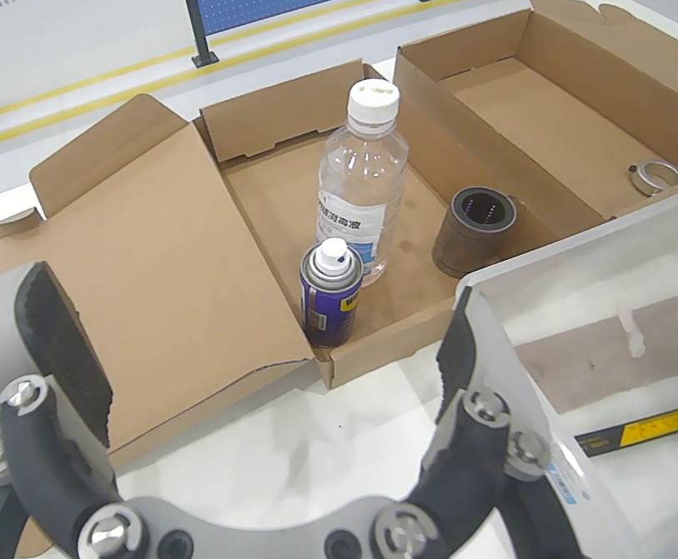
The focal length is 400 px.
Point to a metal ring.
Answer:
(657, 173)

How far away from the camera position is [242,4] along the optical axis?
2066 millimetres

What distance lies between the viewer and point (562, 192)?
0.381 meters

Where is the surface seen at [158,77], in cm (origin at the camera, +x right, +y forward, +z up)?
(-96.7, 198.6, 110.6)

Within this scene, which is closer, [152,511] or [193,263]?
[152,511]

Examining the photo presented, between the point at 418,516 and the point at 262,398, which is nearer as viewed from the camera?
the point at 418,516

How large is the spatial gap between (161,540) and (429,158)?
437mm

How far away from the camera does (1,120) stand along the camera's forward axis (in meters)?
1.773

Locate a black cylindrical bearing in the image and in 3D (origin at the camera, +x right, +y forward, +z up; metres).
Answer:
[471, 226], at (0.104, 0.340, 0.043)

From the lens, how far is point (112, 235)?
1.194 ft

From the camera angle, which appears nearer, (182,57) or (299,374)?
(299,374)

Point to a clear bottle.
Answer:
[366, 187]

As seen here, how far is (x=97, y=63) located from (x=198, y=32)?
1.881 feet

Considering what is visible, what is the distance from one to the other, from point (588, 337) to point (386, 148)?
0.241 metres

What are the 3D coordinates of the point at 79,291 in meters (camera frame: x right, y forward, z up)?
(-0.246, 0.342, -0.012)

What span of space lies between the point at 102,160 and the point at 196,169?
0.121 meters

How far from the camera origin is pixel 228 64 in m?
2.077

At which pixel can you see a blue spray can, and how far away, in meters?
[330, 296], 0.278 meters

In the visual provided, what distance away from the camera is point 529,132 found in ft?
1.692

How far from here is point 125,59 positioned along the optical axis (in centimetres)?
194.3

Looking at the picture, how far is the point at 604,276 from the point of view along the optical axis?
1.301 feet
